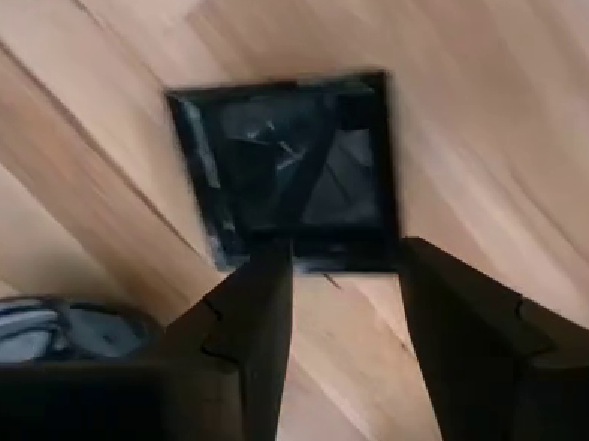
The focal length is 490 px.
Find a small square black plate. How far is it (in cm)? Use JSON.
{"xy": [286, 139], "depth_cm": 14.9}
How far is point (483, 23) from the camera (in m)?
0.124
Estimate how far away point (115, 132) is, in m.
0.168
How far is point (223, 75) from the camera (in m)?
0.150
